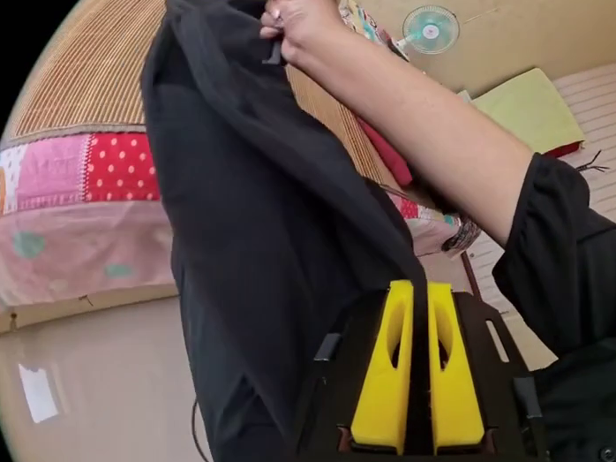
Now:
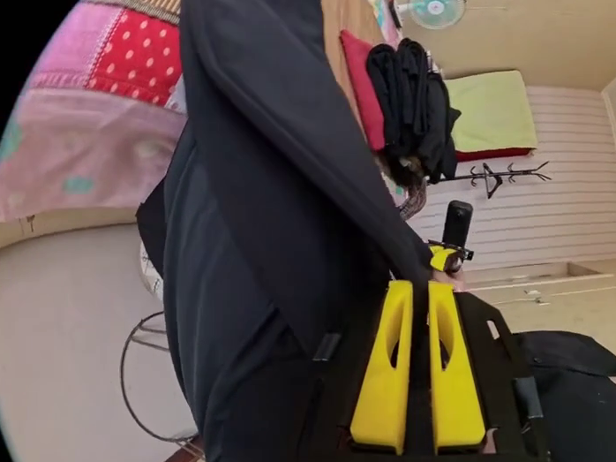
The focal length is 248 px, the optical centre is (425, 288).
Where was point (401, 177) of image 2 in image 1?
[444, 205]
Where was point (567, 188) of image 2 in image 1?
out of view
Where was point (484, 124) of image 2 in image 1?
[525, 131]
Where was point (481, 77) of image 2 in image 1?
[505, 85]
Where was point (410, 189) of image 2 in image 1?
[460, 215]
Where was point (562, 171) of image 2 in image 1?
out of view
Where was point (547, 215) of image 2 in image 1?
out of view
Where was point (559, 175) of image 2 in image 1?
[615, 162]
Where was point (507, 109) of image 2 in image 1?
[541, 109]
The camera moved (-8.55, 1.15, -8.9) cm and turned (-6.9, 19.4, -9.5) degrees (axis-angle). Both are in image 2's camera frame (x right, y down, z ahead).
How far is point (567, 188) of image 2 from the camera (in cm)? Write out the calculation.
Match in image 1: out of view, so can't triangulate
Depth by eye: about 291.7 cm
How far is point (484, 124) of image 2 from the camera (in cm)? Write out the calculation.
Match in image 1: (525, 131)
Lens distortion: too large to triangulate
Depth by eye: about 251.9 cm
